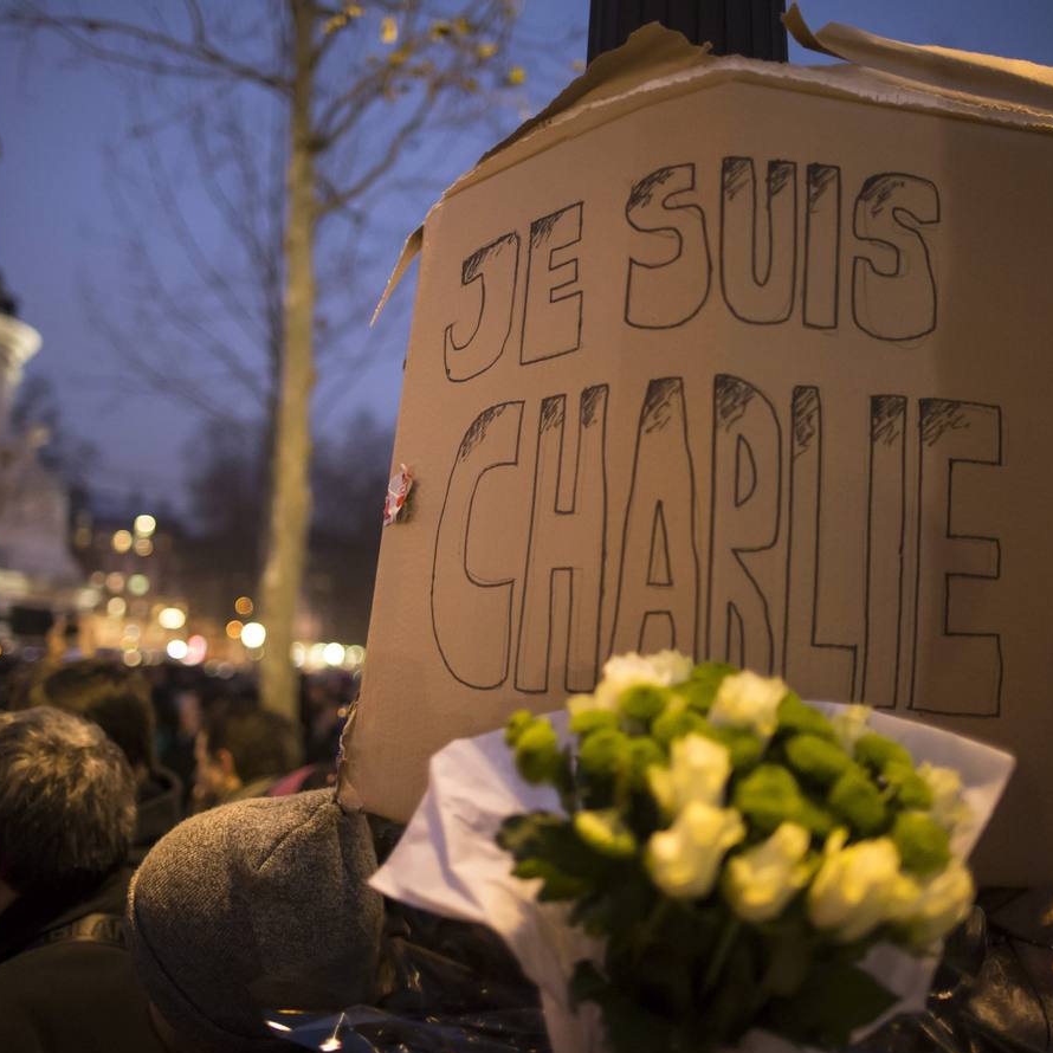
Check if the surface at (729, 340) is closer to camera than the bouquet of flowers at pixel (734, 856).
no
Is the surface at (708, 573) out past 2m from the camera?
no
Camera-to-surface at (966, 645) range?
~1.123m
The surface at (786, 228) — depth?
~1.148m
